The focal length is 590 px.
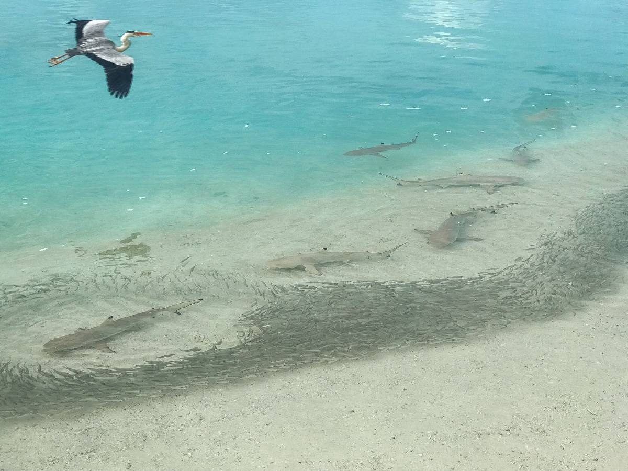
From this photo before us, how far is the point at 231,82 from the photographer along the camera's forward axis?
18.6 metres

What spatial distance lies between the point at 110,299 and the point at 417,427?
4.08 metres

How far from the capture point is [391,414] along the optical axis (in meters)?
5.26

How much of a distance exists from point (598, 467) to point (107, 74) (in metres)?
6.66

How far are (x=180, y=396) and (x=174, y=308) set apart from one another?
1.52m

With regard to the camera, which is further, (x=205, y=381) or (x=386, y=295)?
(x=386, y=295)

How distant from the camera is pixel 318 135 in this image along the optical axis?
1447 centimetres

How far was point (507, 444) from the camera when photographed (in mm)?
4902

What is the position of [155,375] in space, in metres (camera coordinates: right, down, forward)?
(-1.55, 1.37, 5.78)

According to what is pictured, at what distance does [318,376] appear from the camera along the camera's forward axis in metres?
5.76

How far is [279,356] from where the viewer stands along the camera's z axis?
5977 millimetres

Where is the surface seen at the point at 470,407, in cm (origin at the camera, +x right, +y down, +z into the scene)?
(141, 156, 532)

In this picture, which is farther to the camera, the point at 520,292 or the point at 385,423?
the point at 520,292

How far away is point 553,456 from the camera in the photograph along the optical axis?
15.7 feet

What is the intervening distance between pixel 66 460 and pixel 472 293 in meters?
4.71

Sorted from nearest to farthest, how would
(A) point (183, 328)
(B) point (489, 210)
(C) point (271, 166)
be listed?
(A) point (183, 328) → (B) point (489, 210) → (C) point (271, 166)

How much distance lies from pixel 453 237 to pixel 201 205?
4.75 meters

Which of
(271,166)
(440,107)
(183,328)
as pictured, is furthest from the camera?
(440,107)

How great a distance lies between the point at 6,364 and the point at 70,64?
1924cm

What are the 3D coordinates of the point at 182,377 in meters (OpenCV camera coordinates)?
(-1.28, 1.38, 5.74)

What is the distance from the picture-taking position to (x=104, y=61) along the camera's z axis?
7.18m

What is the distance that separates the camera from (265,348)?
240 inches

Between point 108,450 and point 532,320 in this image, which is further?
point 532,320
